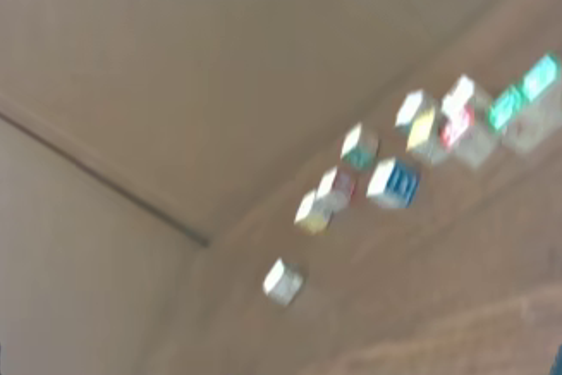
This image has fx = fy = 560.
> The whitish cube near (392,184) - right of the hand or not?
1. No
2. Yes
2
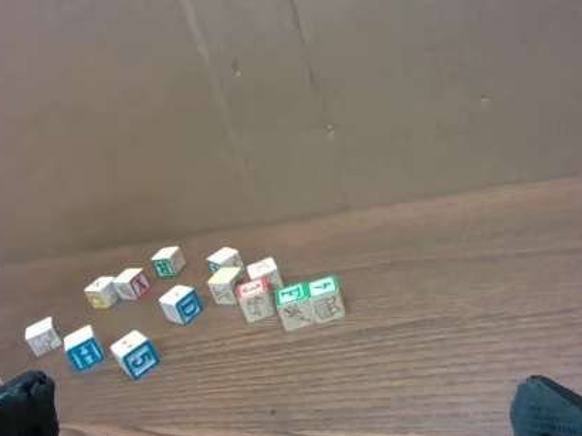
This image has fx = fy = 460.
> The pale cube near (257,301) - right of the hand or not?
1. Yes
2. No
2
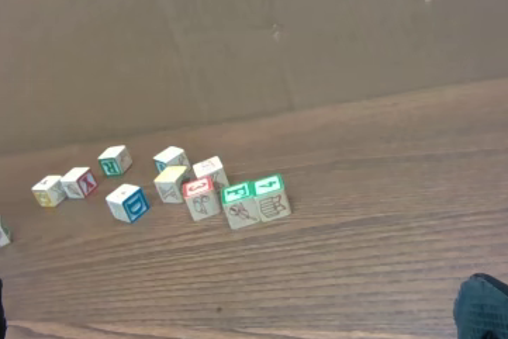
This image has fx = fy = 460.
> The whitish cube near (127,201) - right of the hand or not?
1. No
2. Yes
1
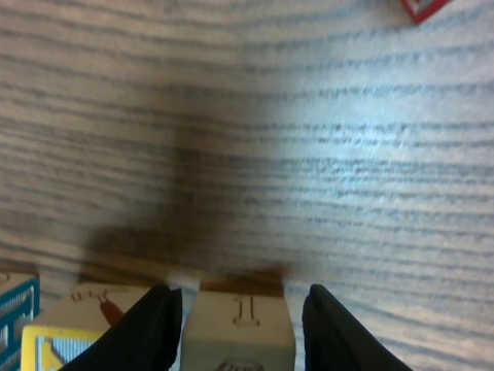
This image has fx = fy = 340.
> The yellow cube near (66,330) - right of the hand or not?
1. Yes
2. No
2
